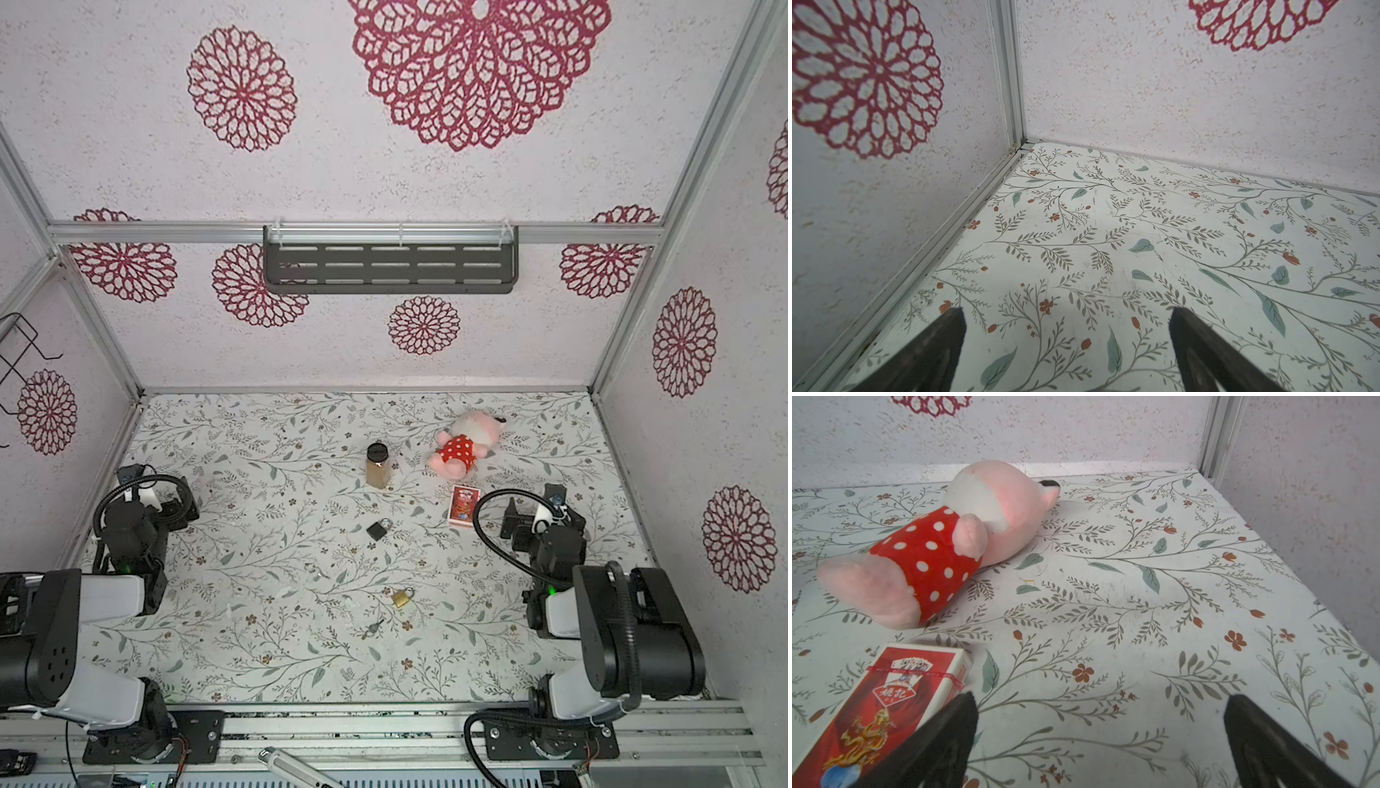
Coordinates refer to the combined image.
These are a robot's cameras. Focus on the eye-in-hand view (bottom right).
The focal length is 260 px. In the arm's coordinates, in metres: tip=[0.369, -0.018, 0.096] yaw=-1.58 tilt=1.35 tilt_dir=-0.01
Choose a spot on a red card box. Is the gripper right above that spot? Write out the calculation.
Red card box: pixel (894, 705)
Going straight down, the gripper lands at: (1102, 780)
Offset right in the image ≈ -0.125 m
Offset up in the image ≈ 0.031 m
Image right, in the arm's axes = (cos(yaw), sin(yaw)) = (cos(-1.58), sin(-1.58)) = (-0.009, -1.000)
Image up, in the arm's axes = (-sin(yaw), cos(yaw)) = (1.000, -0.009)
Move = offset right * image right + offset up * image up = -0.125 * (-0.009, -1.000) + 0.031 * (1.000, -0.009) = (0.032, 0.125) m
Target = tip + move = (0.369, -0.018) + (0.032, 0.125) = (0.401, 0.107) m
Length of the move = sqrt(0.032^2 + 0.125^2) = 0.129 m
Lined up (within 0.02 m)? 0.129 >= 0.02, so no
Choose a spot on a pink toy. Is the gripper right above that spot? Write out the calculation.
Pink toy: pixel (943, 544)
Going straight down, the gripper lands at: (1102, 780)
Offset right in the image ≈ -0.125 m
Offset up in the image ≈ 0.129 m
Image right, in the arm's axes = (cos(yaw), sin(yaw)) = (cos(-1.58), sin(-1.58)) = (-0.009, -1.000)
Image up, in the arm's axes = (-sin(yaw), cos(yaw)) = (1.000, -0.009)
Move = offset right * image right + offset up * image up = -0.125 * (-0.009, -1.000) + 0.129 * (1.000, -0.009) = (0.130, 0.124) m
Target = tip + move = (0.369, -0.018) + (0.130, 0.124) = (0.499, 0.106) m
Length of the move = sqrt(0.130^2 + 0.124^2) = 0.180 m
Lined up (within 0.02 m)? 0.180 >= 0.02, so no
